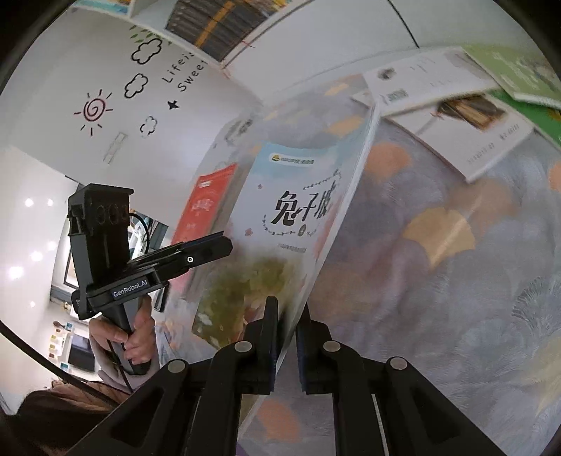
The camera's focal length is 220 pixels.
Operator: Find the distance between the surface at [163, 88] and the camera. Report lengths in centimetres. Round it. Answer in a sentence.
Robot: The image puts the surface at [163, 88] at a depth of 119 cm.
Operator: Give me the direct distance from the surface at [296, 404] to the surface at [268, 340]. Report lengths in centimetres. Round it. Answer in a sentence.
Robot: The straight-line distance between the surface at [296, 404] and the surface at [268, 340] is 13 cm.
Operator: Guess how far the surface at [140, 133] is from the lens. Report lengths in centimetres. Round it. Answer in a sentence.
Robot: The camera sees the surface at [140, 133] at a depth of 122 cm.
